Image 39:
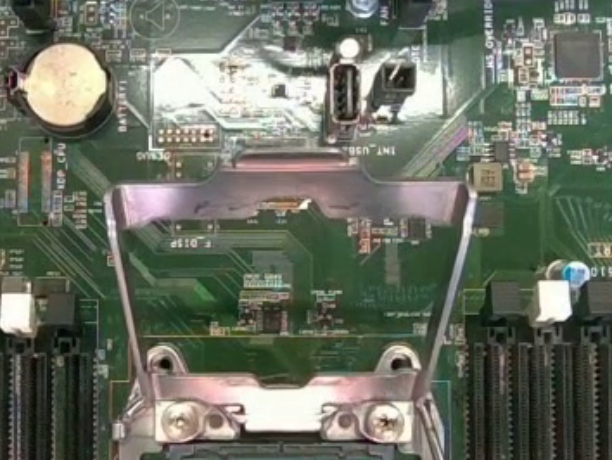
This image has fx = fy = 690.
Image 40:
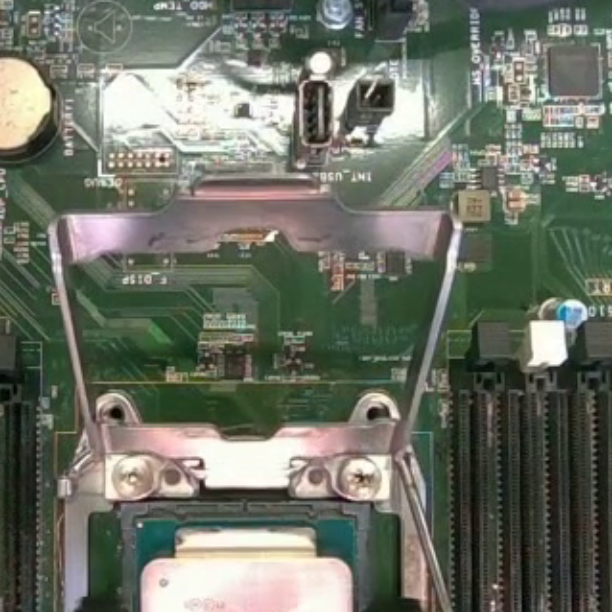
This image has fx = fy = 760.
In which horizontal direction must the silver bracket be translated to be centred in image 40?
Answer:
right
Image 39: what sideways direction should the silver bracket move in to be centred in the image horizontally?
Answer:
right
